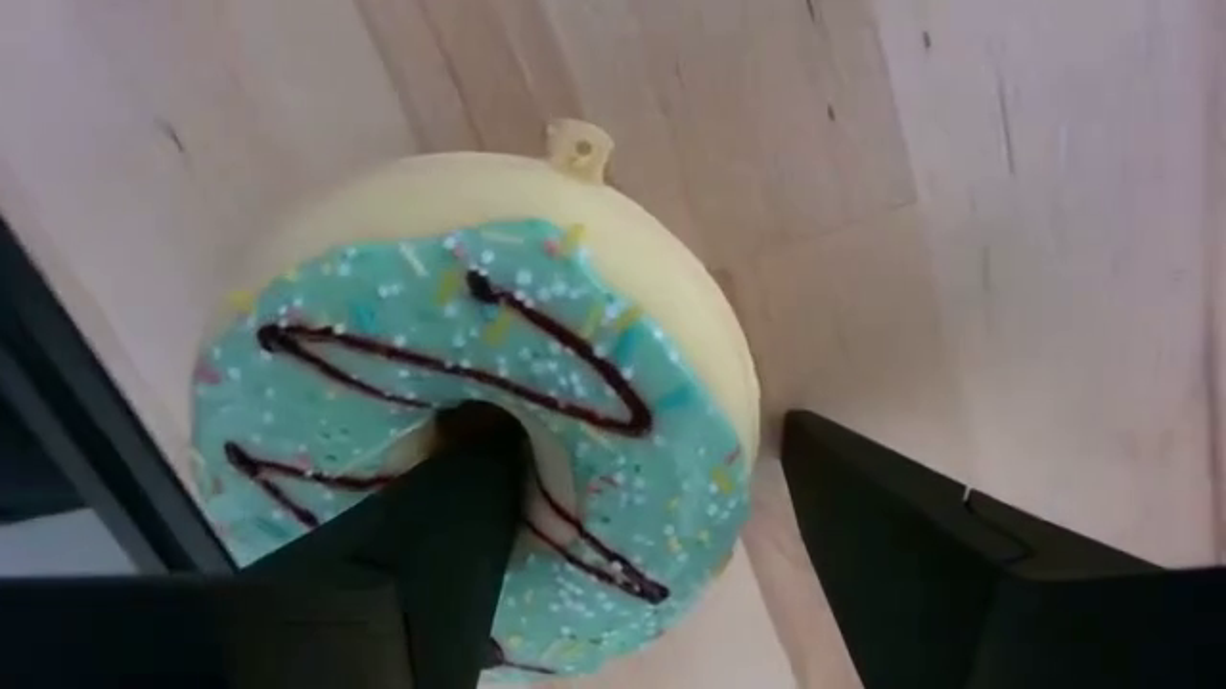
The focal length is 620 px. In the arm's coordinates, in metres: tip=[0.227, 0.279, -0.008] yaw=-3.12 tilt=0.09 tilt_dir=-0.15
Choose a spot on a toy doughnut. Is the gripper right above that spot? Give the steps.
Toy doughnut: at (661, 460)
Spot straight below the gripper: (671, 444)
Error right in the picture ≈ -0.002 m
Error up in the picture ≈ 0.015 m (measured parallel to the ground, though from here the point appears below the landing spot)
Picture right, in the arm's axes = (cos(yaw), sin(yaw)) = (cos(-3.12), sin(-3.12)) = (-1.000, -0.022)
Picture up, in the arm's axes = (-sin(yaw), cos(yaw)) = (0.022, -1.000)
Move = error right * picture right + error up * picture up = -0.002 * (-1.000, -0.022) + 0.015 * (0.022, -1.000) = (0.002, -0.015) m
Goal = tip + move = (0.227, 0.279) + (0.002, -0.015) = (0.229, 0.264) m
Length of the move = sqrt(0.002^2 + (-0.015)^2) = 0.015 m
Lined up (within 0.02 m)? 0.015 < 0.02, so yes
